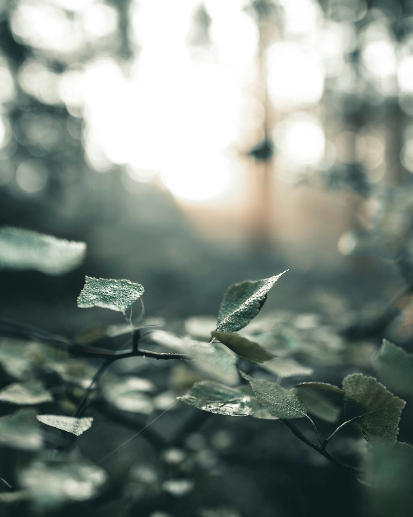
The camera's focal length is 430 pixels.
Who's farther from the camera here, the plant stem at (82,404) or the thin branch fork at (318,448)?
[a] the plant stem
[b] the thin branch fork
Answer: [a]
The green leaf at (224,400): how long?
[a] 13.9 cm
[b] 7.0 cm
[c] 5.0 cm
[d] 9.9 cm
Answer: [c]
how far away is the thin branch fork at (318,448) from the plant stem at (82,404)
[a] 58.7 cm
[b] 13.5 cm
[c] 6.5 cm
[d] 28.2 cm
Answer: [b]
